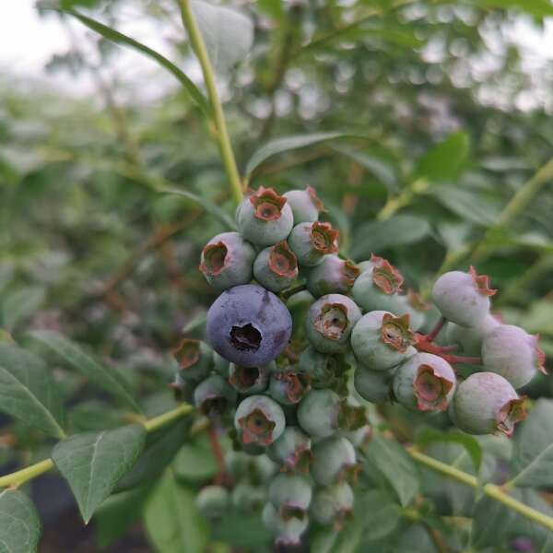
**Depth of the blueberry cluster near (338,339) from the viewer? Roughly is fine. Answer in a sentence.**
In camera coordinates, the blueberry cluster near (338,339) has a depth of 163 mm.

**Distance of the ripe blue blueberry near (249,325) relative to the unripe green blueberry near (487,405)? Roughly is fine. Answer in a sentence.**
The 3D distance between the unripe green blueberry near (487,405) and the ripe blue blueberry near (249,325) comes to 47 mm.

**What's the distance from my viewpoint to the ripe blue blueberry near (249,325)? Roughly is fine. Answer in a sentence.**
From the viewpoint of this photo, the ripe blue blueberry near (249,325) is 157 mm away.

